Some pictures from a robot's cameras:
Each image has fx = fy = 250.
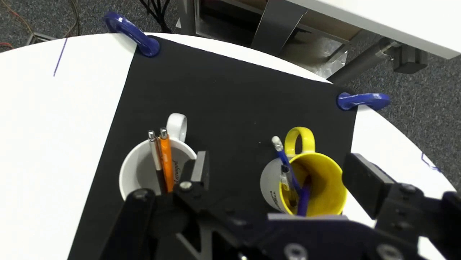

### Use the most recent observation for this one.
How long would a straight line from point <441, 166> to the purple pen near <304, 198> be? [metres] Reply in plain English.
My estimate is 1.328 m.

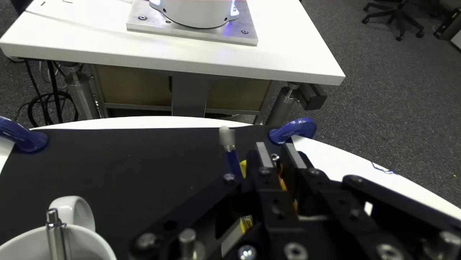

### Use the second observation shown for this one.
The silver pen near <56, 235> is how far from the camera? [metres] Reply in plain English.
The silver pen near <56, 235> sits about 0.165 m away.

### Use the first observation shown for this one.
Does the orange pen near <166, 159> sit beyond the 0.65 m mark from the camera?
No.

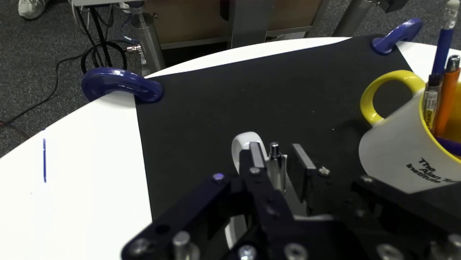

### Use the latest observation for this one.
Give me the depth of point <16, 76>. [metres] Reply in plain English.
Roughly 1.151 m from the viewpoint.

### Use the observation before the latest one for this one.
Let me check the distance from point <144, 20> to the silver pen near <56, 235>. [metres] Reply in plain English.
That's roughly 0.407 m.

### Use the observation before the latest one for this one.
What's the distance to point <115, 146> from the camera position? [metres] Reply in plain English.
Point <115, 146> sits about 0.326 m away.

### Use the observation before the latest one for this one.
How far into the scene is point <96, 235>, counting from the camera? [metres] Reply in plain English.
Estimated at 0.168 m.

